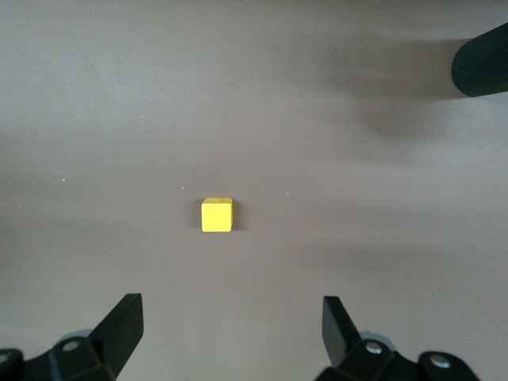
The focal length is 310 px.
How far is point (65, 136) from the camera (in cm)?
54.9
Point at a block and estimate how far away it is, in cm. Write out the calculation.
Position in the image: (217, 215)
Edge pixels: (217, 198), (217, 232)
Apparent span = 232 - 198 = 34 px
Actual span ≈ 5.9 cm
Distance from the camera = focal length * actual span / apparent span = 310 * 5.9 / 34 = 53.8 cm
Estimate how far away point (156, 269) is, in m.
0.595
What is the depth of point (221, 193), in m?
0.564
